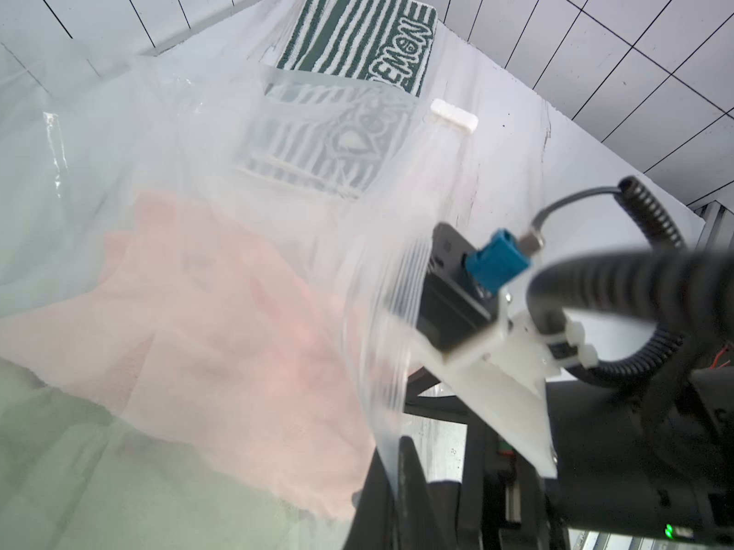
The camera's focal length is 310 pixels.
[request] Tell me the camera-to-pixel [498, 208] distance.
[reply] 0.383 m.
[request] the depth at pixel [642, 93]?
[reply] 0.406 m.
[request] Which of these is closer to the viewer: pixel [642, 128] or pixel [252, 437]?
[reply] Pixel [252, 437].
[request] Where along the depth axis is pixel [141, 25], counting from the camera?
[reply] 0.398 m.
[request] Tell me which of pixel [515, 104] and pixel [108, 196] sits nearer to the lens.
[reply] Pixel [108, 196].
